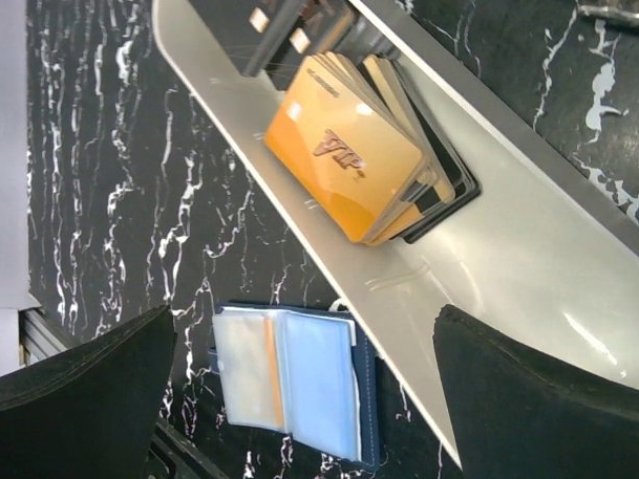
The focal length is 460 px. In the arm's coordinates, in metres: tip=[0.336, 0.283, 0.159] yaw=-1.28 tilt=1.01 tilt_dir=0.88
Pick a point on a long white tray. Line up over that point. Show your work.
Long white tray: at (538, 257)
Where the gripper would land: (459, 269)
Gap right in the picture ≈ 0.041 m
Gap up in the picture ≈ 0.010 m
Picture right, in the arm's axes = (cos(yaw), sin(yaw)) = (cos(-1.28), sin(-1.28)) = (0.287, -0.958)
Picture up, in the arm's axes = (-sin(yaw), cos(yaw)) = (0.958, 0.287)
Move = gap right × picture right + gap up × picture up = 0.041 × (0.287, -0.958) + 0.010 × (0.958, 0.287) = (0.021, -0.036) m
New position = tip + move = (0.336, 0.283) + (0.021, -0.036) = (0.357, 0.247) m
Distance to move = √(0.021² + (-0.036)²) = 0.042 m
Lined up before the move (within 0.02 m)? 0.042 ≥ 0.02, so no
